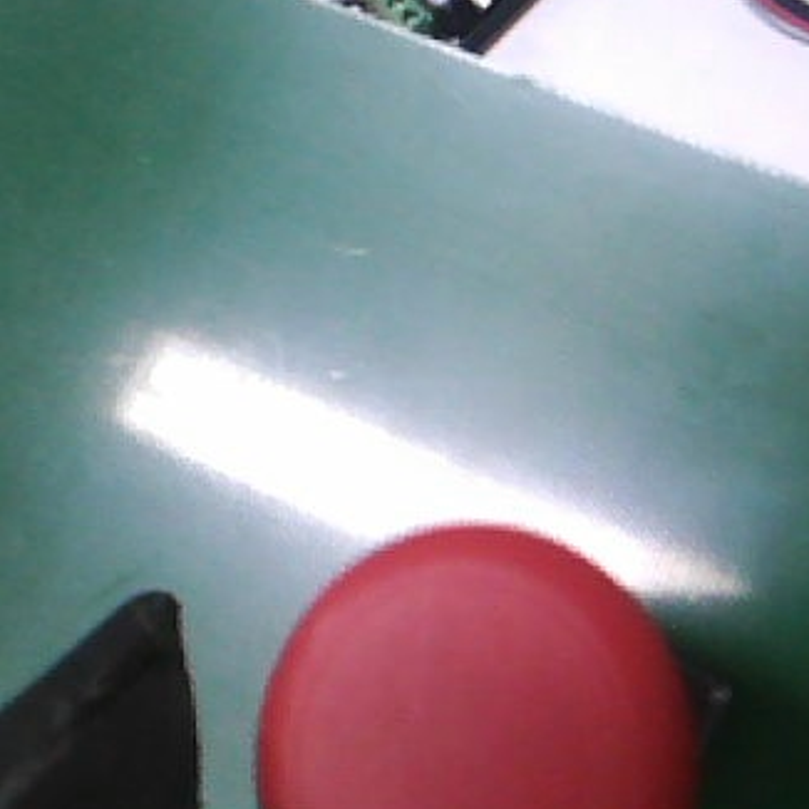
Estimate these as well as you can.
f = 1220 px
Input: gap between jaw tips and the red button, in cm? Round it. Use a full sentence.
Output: The gap from the gripper tips to the red button is around 2 centimetres.
